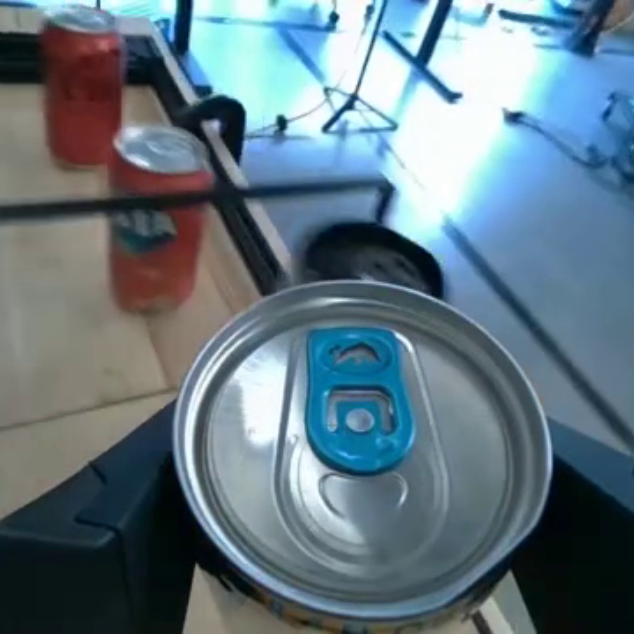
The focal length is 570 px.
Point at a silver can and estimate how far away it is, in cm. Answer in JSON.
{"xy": [363, 455], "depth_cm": 8.4}
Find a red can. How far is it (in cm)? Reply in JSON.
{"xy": [81, 37], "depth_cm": 44.0}
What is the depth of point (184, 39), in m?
2.581
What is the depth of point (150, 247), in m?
0.375
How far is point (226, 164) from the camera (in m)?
0.559
